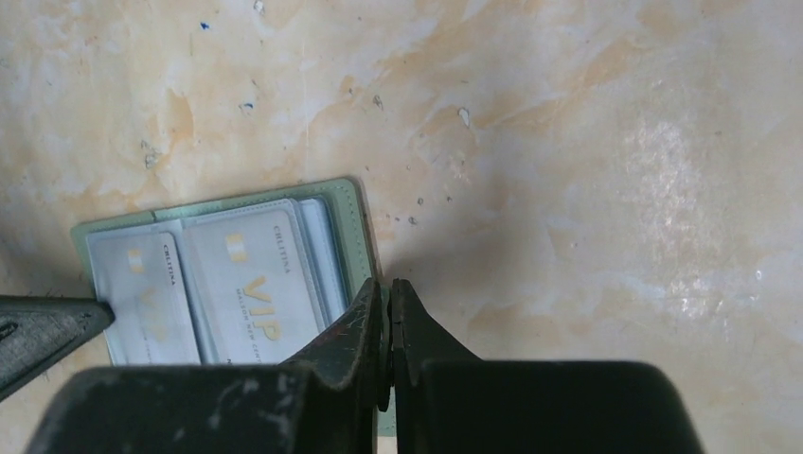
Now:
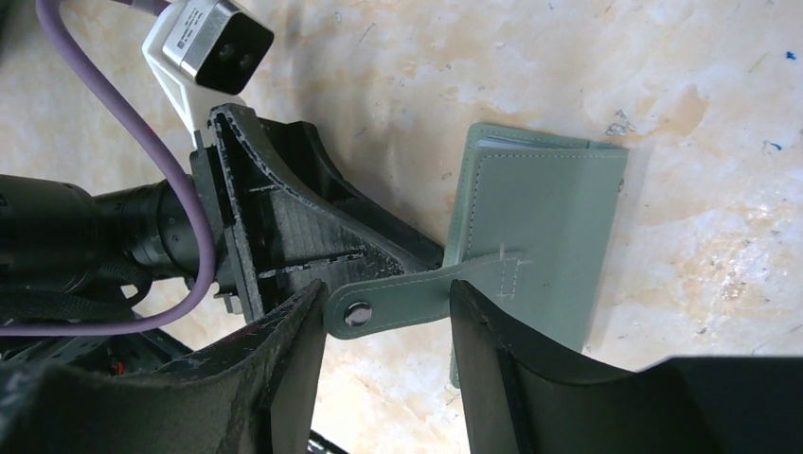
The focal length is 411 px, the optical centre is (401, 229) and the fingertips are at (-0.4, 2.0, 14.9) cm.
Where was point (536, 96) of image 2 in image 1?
[89, 165]
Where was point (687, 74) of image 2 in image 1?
[160, 82]
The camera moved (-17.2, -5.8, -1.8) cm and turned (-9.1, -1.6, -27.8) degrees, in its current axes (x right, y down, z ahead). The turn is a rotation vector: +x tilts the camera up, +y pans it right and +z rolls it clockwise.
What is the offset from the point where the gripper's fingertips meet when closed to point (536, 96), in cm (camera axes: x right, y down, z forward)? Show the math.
In image 1: (89, 165)
Lens distortion: small
Without the rotation = (89, 165) rotated by (9.1, 1.6, 27.8) degrees = (171, -45)
Disparity in x = 171 - 536 = -365 px
Pixels from centre = 171 - 401 = -230 px
Depth = (focal length * move right - pixels from centre * move ahead) / disparity = (411 * (-17.2) - (-230) * (-1.8)) / (-365) = (-7069.2 - 414) / (-365) = -7483.2 / (-365) = 20.5 cm
Right of the camera = (x - centre x) * depth / focal length = (536 - 401) * 20.5 / 411 = 6.7 cm
Down from the camera = (y - centre y) * depth / focal length = (96 - 229) * 20.5 / 411 = -6.6 cm
Offset = (right, down, depth) - fingertips = (6.7, -6.6, 20.5) - (-0.4, 2.0, 14.9) = (7.1, -8.6, 5.6) cm
Between the fingers? no
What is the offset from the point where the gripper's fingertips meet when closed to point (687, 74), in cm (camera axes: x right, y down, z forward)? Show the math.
In image 1: (160, 82)
Lens distortion: small
Without the rotation = (160, 82) rotated by (9.1, 1.6, 27.8) degrees = (273, -96)
Disparity in x = 273 - 687 = -414 px
Pixels from centre = 273 - 401 = -128 px
Depth = (focal length * move right - pixels from centre * move ahead) / disparity = (411 * (-17.2) - (-128) * (-1.8)) / (-414) = (-7069.2 - 230.4) / (-414) = -7299.6 / (-414) = 17.6 cm
Right of the camera ~ 12.4 cm
Down from the camera ~ -6.8 cm
Offset = (right, down, depth) - fingertips = (12.4, -6.8, 17.6) - (-0.4, 2.0, 14.9) = (12.8, -8.8, 2.7) cm
Between the fingers? no
